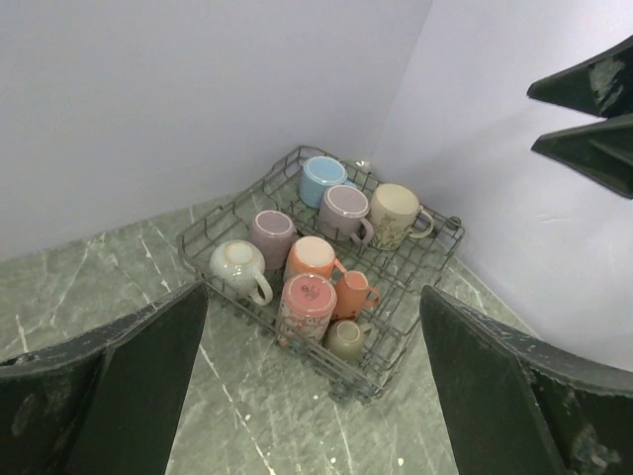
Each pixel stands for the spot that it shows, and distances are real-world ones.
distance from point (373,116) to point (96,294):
73.8 centimeters
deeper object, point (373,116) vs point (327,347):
point (373,116)
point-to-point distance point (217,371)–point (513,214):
66.6 centimeters
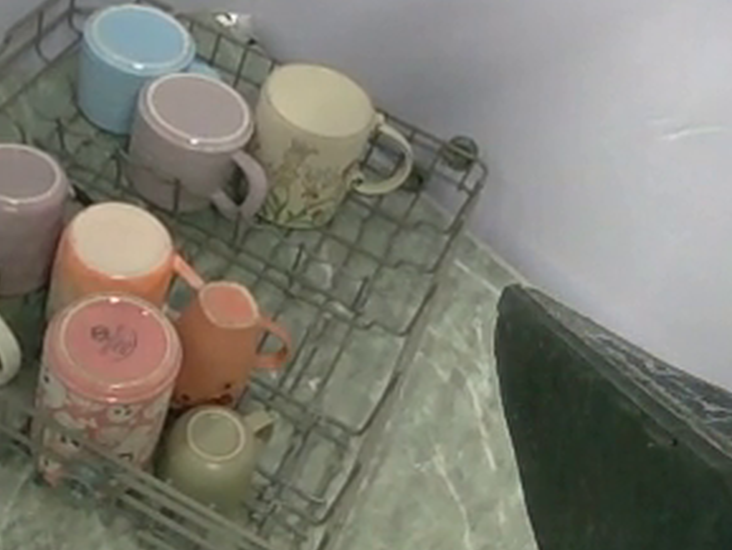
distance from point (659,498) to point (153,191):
77.3 centimeters
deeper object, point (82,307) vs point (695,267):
point (695,267)
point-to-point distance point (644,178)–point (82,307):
51.6 centimeters
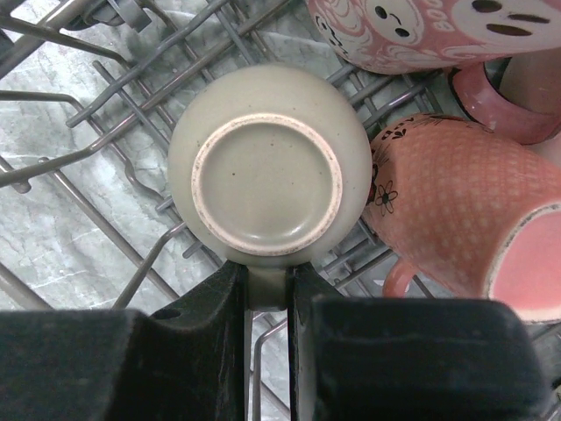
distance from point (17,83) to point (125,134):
5.4 centimeters
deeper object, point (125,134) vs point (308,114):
point (125,134)
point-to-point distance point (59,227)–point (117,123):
6.8 centimeters
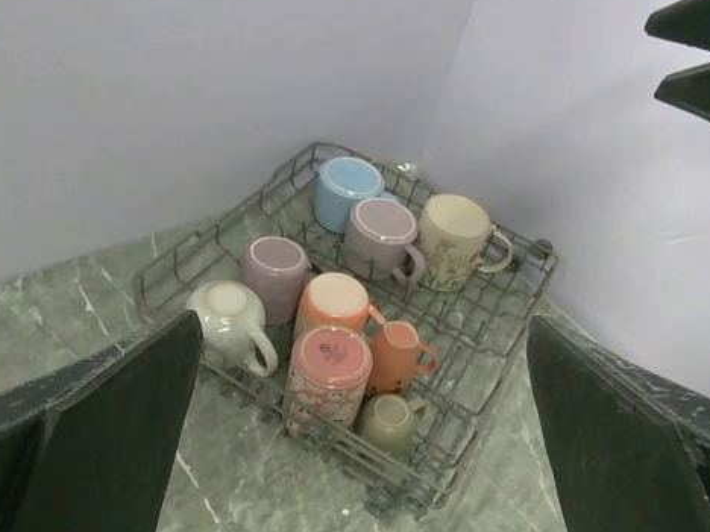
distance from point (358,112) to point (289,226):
22.0 centimeters
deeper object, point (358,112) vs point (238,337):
point (358,112)
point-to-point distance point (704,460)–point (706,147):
79.0 centimeters
